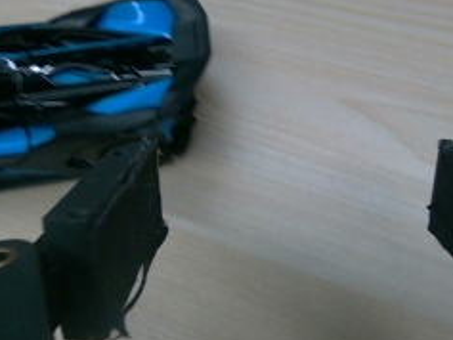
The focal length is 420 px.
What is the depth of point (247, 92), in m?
0.17
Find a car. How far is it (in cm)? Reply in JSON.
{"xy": [29, 100], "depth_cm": 14.1}
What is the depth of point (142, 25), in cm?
15.3
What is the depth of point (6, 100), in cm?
14.1
